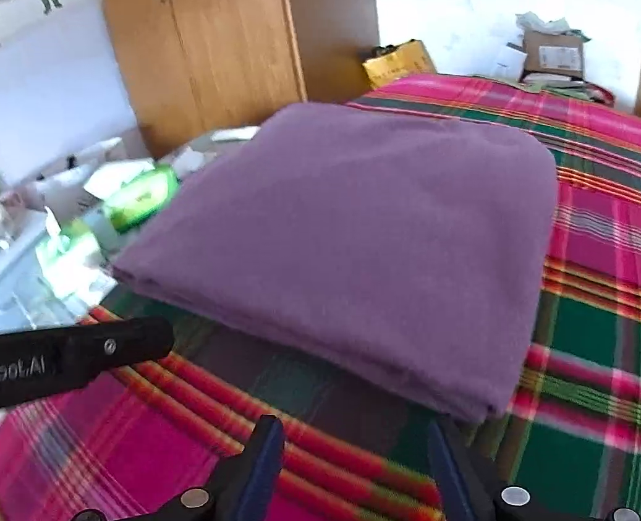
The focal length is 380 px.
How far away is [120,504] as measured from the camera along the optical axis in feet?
0.408

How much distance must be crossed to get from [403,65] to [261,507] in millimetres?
1346

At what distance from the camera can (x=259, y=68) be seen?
3.231ft

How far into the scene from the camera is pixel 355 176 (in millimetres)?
195

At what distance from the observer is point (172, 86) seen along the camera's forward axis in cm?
116.9

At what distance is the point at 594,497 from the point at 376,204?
6.14 inches

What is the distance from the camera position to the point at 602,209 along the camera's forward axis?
218mm

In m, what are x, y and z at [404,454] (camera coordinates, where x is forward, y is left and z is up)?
(0.125, -0.030, -0.071)

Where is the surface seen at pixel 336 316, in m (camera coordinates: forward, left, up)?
(0.138, -0.006, -0.020)

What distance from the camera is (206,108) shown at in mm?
1169

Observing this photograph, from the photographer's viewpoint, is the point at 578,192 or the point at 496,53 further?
the point at 496,53

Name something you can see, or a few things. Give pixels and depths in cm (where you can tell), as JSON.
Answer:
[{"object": "wooden wardrobe", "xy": [201, 12]}, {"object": "folded purple cloth", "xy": [361, 253], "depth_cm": 15.6}]

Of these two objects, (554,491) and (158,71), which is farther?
(158,71)

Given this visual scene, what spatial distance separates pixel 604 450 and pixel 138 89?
1.610m

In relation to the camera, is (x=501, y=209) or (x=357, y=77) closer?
(x=501, y=209)

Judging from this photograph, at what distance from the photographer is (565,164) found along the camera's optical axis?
271 mm

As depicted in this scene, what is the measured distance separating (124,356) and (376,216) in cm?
12.1

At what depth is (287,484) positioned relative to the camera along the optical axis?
0.124 meters
